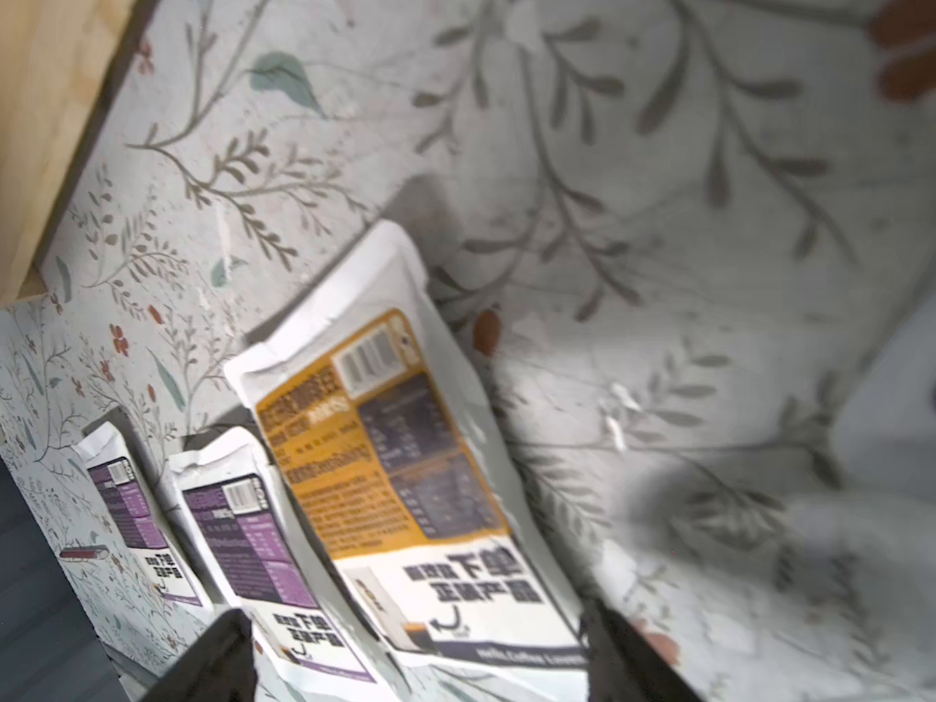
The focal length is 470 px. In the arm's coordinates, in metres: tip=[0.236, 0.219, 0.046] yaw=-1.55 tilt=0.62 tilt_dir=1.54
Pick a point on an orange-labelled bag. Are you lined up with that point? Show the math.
Orange-labelled bag: at (391, 461)
Spot straight below the gripper: (492, 547)
Error right in the picture: about -0.029 m
Error up in the picture: about 0.013 m
Picture right, in the arm's axes = (cos(yaw), sin(yaw)) = (cos(-1.55), sin(-1.55)) = (0.021, -1.000)
Picture up, in the arm's axes = (-sin(yaw), cos(yaw)) = (1.000, 0.021)
Move = error right * picture right + error up * picture up = -0.029 * (0.021, -1.000) + 0.013 * (1.000, 0.021) = (0.012, 0.029) m
New position = tip + move = (0.236, 0.219) + (0.012, 0.029) = (0.248, 0.248) m
Distance to move = sqrt(0.012^2 + 0.029^2) = 0.031 m
Lined up (within 0.02 m)? 0.031 >= 0.02, so no
